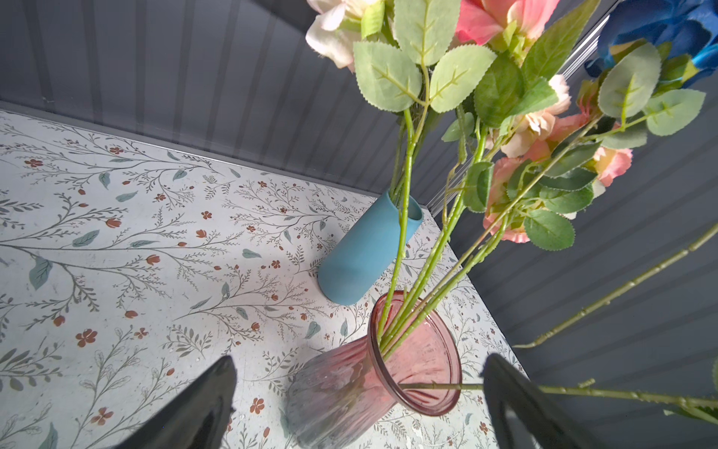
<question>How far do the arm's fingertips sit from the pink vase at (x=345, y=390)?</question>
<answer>~19.2 cm</answer>
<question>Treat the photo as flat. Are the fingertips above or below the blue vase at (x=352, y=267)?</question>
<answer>below</answer>
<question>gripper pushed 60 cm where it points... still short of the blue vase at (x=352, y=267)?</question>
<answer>no</answer>
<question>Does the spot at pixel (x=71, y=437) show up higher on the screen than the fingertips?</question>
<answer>no</answer>
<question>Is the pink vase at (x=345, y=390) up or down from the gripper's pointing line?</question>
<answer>down</answer>
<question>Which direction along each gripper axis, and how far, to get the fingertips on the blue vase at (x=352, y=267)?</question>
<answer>1.0 cm to the left; 15.7 cm down; 27.5 cm forward</answer>
